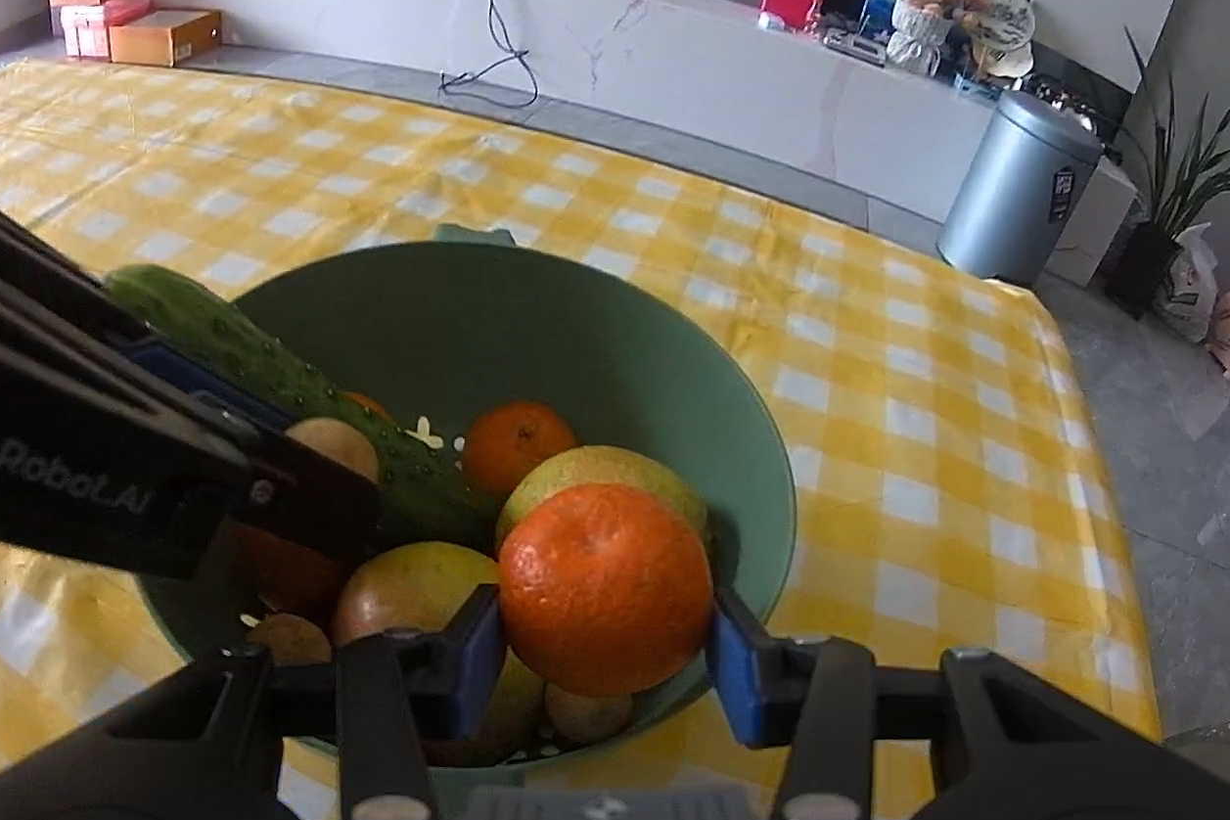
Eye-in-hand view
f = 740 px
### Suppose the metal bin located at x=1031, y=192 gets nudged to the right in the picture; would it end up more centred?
No

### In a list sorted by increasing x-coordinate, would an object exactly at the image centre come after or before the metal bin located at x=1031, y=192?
Before

